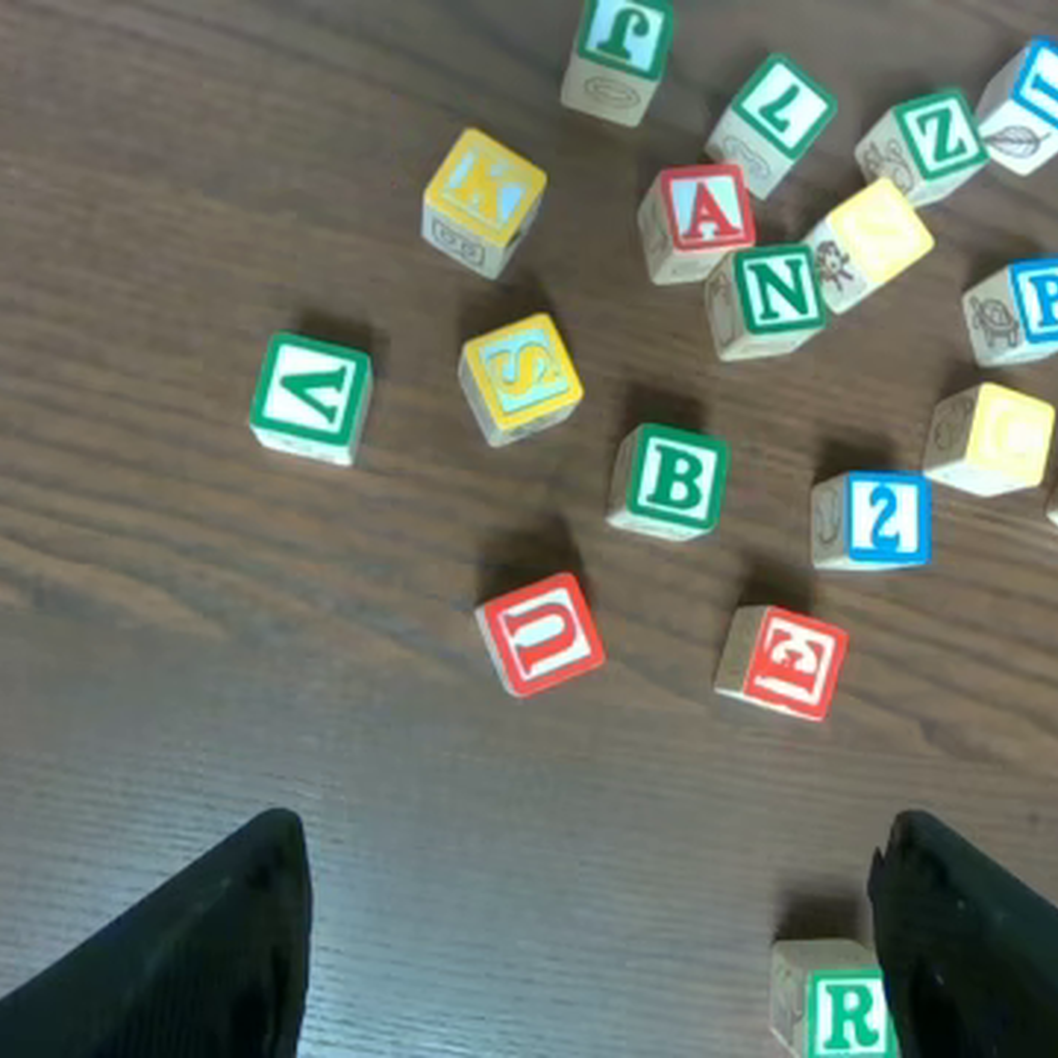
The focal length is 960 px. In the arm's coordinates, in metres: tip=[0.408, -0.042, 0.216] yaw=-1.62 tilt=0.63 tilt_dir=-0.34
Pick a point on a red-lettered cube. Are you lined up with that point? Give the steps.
Red-lettered cube: pixel (542, 642)
Where the gripper would land if lowered straight down: (440, 729)
Error right in the image ~ 0.029 m
Error up in the image ~ 0.028 m
Image right, in the arm's axes = (cos(yaw), sin(yaw)) = (cos(-1.62), sin(-1.62)) = (-0.049, -0.999)
Image up, in the arm's axes = (-sin(yaw), cos(yaw)) = (0.999, -0.049)
Move = error right * image right + error up * image up = 0.029 * (-0.049, -0.999) + 0.028 * (0.999, -0.049) = (0.027, -0.030) m
Goal = tip + move = (0.408, -0.042) + (0.027, -0.030) = (0.435, -0.072) m
Distance to move = sqrt(0.027**2 + (-0.030)**2) = 0.040 m
Lined up (within 0.02 m)? 0.040 >= 0.02, so no
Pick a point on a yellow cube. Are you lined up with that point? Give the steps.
Yellow cube: pixel (524, 386)
Where the gripper would land if lowered straight down: (440, 729)
Error right in the image ~ 0.021 m
Error up in the image ~ 0.107 m
Image right, in the arm's axes = (cos(yaw), sin(yaw)) = (cos(-1.62), sin(-1.62)) = (-0.049, -0.999)
Image up, in the arm's axes = (-sin(yaw), cos(yaw)) = (0.999, -0.049)
Move = error right * image right + error up * image up = 0.021 * (-0.049, -0.999) + 0.107 * (0.999, -0.049) = (0.106, -0.026) m
Goal = tip + move = (0.408, -0.042) + (0.106, -0.026) = (0.514, -0.068) m
Distance to move = sqrt(0.106**2 + (-0.026)**2) = 0.109 m
Lined up (within 0.02 m)? 0.109 >= 0.02, so no
